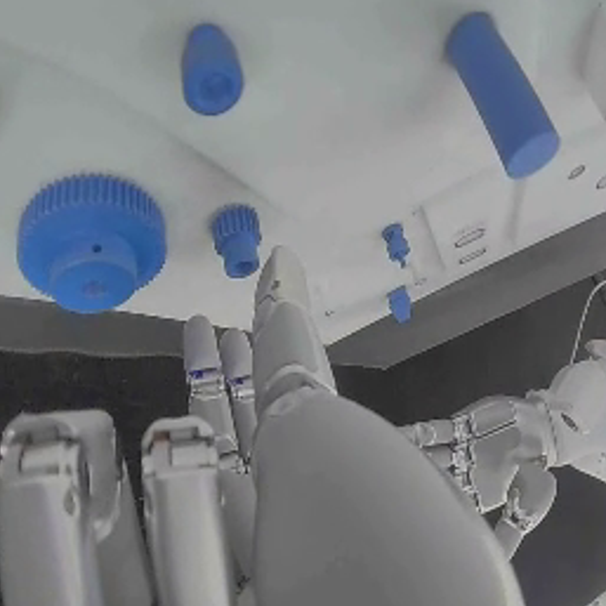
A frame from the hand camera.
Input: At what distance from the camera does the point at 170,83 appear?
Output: Depth: 8.7 centimetres.
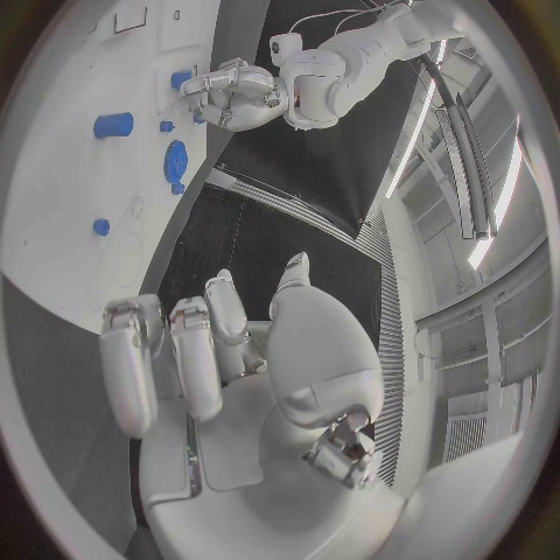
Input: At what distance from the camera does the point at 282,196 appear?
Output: Depth: 106.1 centimetres.
